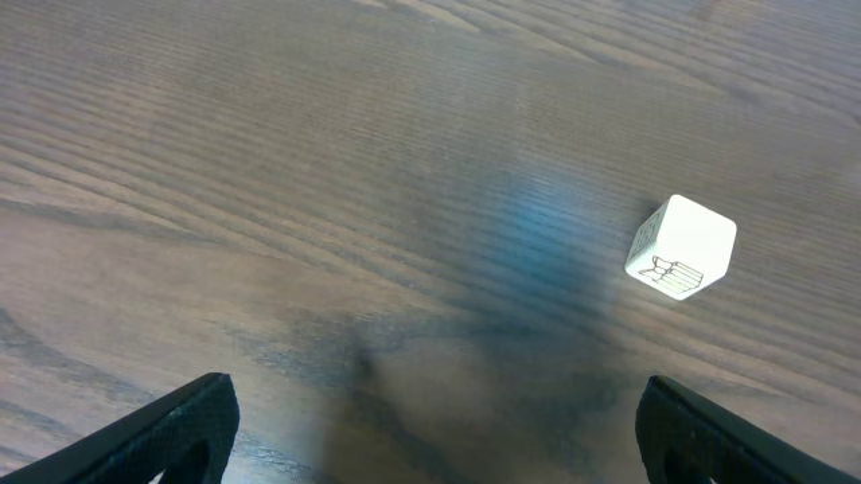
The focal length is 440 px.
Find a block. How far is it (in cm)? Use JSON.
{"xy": [680, 254], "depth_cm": 18.0}
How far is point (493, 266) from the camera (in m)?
0.201
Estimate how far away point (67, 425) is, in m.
0.158
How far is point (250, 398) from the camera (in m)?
0.167
